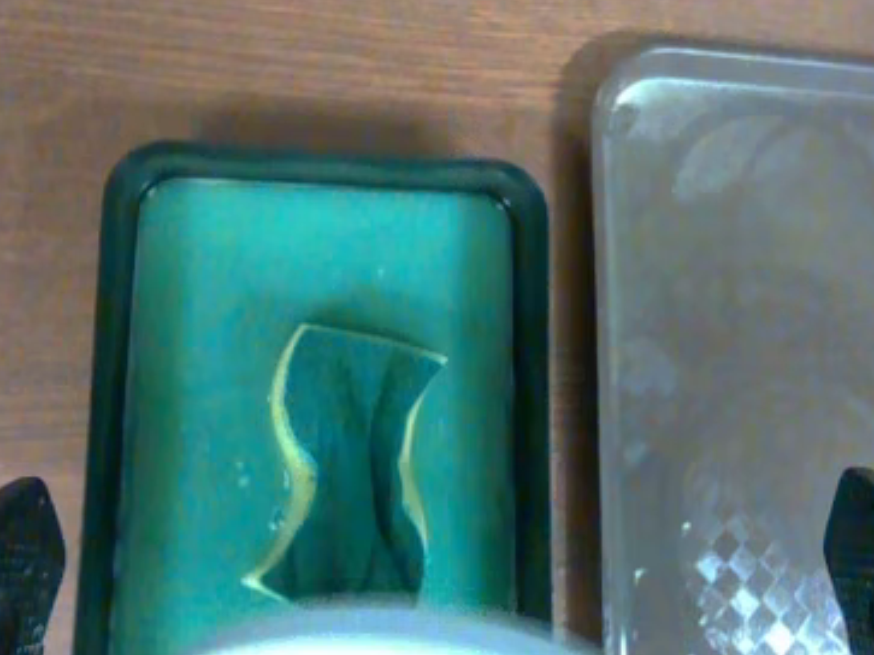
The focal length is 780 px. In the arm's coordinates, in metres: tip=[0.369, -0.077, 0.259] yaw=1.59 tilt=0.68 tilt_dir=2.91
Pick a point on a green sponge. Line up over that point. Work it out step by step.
Green sponge: at (340, 456)
Where the gripper would land: (337, 434)
Offset right in the image ≈ 0.002 m
Offset up in the image ≈ -0.009 m
Image right, in the arm's axes = (cos(yaw), sin(yaw)) = (cos(1.59), sin(1.59)) = (-0.019, 1.000)
Image up, in the arm's axes = (-sin(yaw), cos(yaw)) = (-1.000, -0.019)
Move = offset right * image right + offset up * image up = 0.002 * (-0.019, 1.000) + (-0.009) * (-1.000, -0.019) = (0.009, 0.002) m
Goal = tip + move = (0.369, -0.077) + (0.009, 0.002) = (0.378, -0.075) m
Distance to move = sqrt(0.009^2 + 0.002^2) = 0.009 m
Lined up before moving (within 0.02 m)? 0.009 < 0.02, so yes
